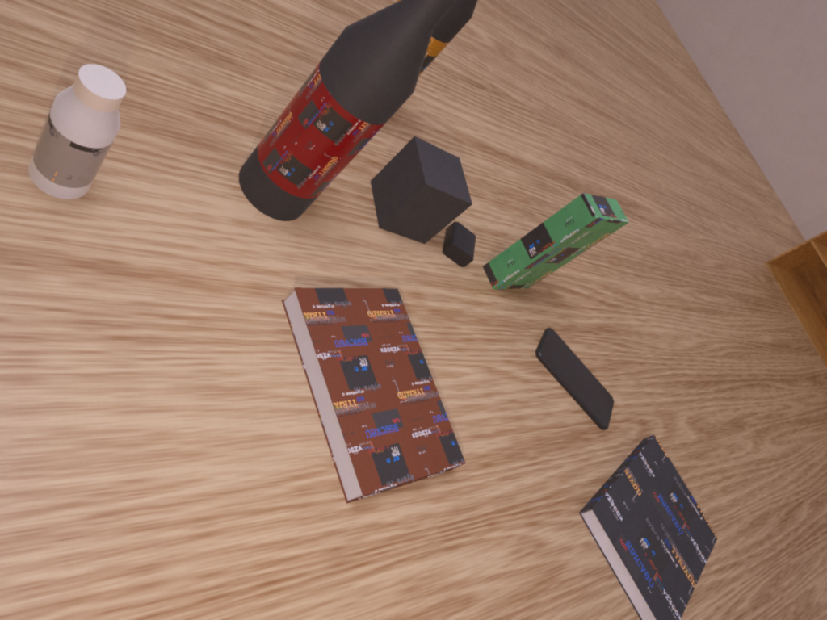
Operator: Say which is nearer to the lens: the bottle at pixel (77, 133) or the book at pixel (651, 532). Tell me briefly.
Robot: The bottle is nearer the lens.
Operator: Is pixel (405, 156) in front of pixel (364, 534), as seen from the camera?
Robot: Nope
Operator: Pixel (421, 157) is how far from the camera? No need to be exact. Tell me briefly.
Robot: That's 68 centimeters.
